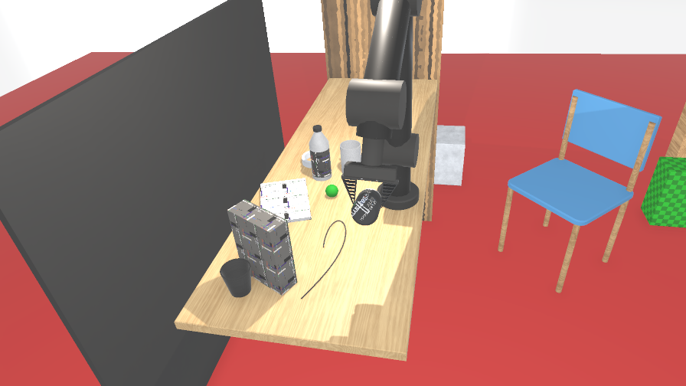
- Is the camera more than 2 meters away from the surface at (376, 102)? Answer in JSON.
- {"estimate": false}
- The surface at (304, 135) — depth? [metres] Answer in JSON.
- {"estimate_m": 1.92}
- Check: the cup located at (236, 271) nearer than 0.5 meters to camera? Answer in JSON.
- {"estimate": false}
